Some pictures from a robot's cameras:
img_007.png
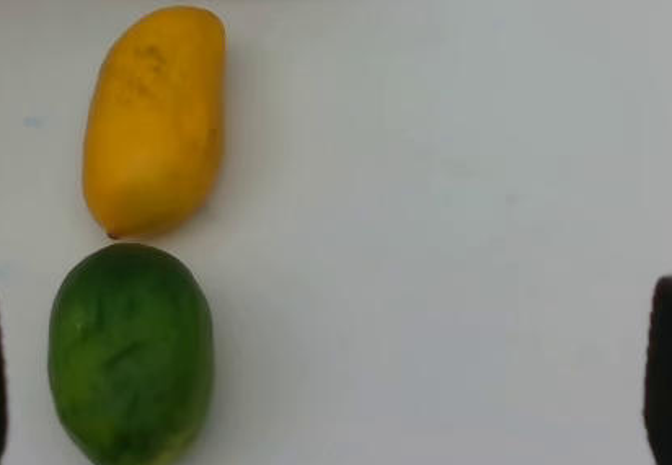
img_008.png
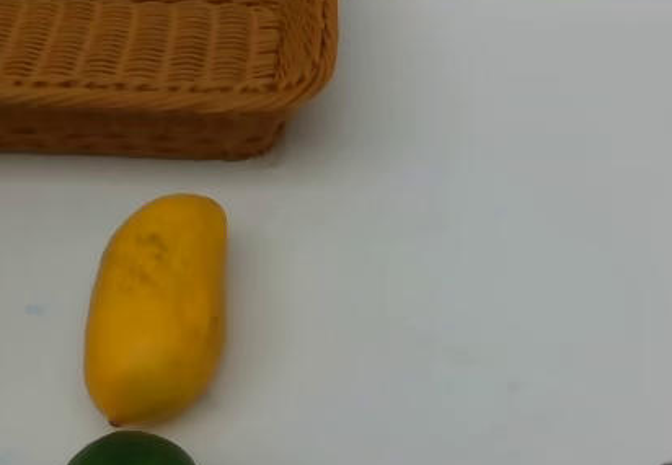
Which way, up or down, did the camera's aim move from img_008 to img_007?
down
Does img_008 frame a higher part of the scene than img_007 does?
yes
